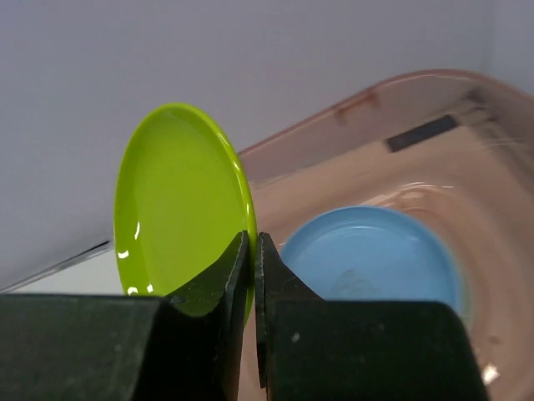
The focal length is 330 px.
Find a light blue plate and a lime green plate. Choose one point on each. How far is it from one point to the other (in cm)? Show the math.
Light blue plate: at (372, 250), depth ≈ 37.8 cm
Lime green plate: at (179, 208), depth ≈ 20.2 cm
Offset in the image plane ≈ 18.3 cm
Depth offset = 37.8 − 20.2 = 17.6 cm
Total distance = √(offset in the image plane² + depth offset²) = √(18.3² + 17.6²) = 25.4 cm
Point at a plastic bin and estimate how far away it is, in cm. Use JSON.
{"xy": [392, 149], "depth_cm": 50.6}
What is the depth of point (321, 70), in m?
0.47
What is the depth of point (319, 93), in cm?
49.7
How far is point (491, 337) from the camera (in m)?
0.32
